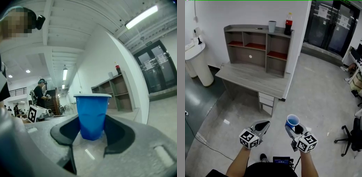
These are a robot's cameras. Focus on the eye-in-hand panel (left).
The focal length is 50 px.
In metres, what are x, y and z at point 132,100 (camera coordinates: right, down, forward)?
(0.612, 0.170, 0.585)

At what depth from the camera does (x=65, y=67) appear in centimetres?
261.5

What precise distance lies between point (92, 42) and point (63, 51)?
3.892 ft

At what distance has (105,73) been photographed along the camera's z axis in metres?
1.050

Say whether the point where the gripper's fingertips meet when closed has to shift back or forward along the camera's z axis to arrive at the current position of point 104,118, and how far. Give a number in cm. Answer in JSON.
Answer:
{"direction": "back", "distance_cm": 2.8}

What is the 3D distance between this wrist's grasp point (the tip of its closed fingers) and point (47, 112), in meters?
0.207

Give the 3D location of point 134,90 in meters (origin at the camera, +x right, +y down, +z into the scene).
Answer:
(0.671, 0.028, 0.608)

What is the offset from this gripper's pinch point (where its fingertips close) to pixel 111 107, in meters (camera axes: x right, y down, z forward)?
(0.486, 0.358, 0.927)

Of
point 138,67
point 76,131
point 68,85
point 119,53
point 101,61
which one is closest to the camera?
point 76,131

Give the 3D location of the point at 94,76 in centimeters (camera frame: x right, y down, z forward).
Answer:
(16.3, -32.6, 139.7)

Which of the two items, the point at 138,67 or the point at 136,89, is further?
the point at 138,67

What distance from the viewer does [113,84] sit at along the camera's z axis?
2.801ft

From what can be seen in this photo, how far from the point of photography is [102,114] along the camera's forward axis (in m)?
0.074

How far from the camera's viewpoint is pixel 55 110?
2.387m

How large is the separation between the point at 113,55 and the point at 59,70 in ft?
8.944

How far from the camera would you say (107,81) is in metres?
0.885

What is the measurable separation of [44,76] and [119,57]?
4473 mm

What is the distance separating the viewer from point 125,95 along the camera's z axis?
74.2 centimetres

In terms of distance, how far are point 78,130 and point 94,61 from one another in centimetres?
145.9

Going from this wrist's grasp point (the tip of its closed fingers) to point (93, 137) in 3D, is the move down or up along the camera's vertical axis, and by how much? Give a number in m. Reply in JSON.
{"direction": "down", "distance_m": 0.033}

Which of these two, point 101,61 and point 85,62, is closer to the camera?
point 101,61

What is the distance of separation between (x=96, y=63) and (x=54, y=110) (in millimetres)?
2885

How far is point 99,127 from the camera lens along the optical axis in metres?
0.073

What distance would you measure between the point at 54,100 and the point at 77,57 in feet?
7.719

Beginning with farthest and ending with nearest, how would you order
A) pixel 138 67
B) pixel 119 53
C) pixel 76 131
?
pixel 138 67 → pixel 119 53 → pixel 76 131

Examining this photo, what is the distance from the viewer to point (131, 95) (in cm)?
59.6

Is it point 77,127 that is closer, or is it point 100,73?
point 77,127
